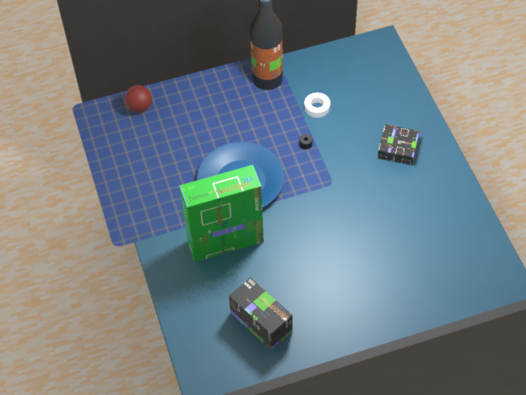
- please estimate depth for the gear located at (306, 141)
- 2.58 metres.
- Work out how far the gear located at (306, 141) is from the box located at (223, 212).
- 0.37 metres.
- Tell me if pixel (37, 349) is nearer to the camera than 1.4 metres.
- No.
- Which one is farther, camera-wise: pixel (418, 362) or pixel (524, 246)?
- Pixel (524, 246).
